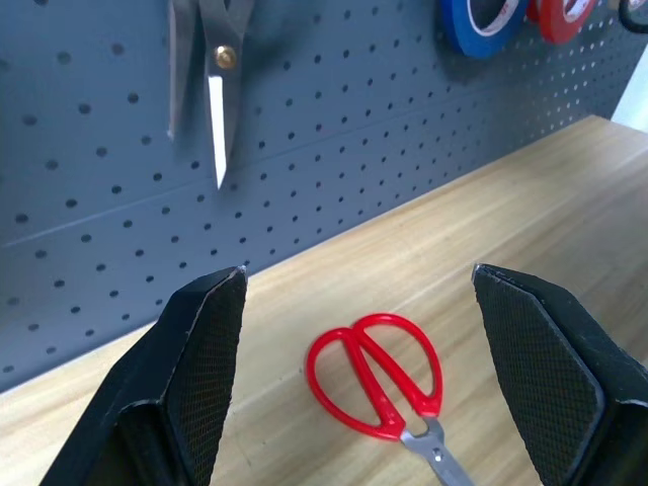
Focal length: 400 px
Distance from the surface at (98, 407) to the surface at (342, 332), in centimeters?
23.7
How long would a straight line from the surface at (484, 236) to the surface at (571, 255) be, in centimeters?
7.6
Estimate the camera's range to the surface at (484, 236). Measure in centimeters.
37.7
